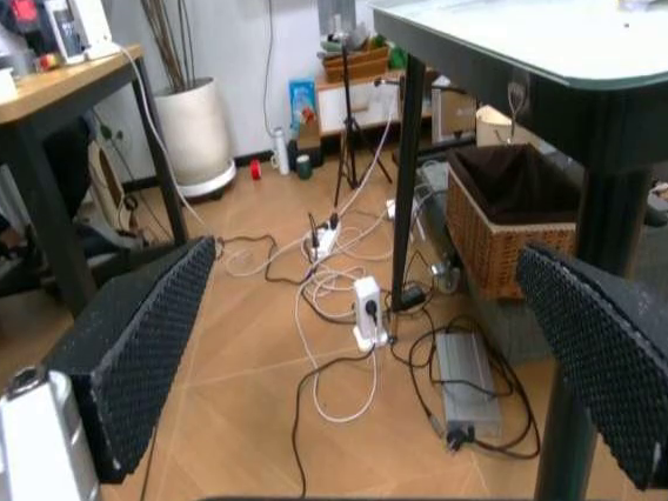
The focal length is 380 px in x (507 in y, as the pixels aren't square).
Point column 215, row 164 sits 227 centimetres from the camera.
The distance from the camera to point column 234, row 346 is 136 centimetres.
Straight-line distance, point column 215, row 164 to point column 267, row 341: 121 centimetres.
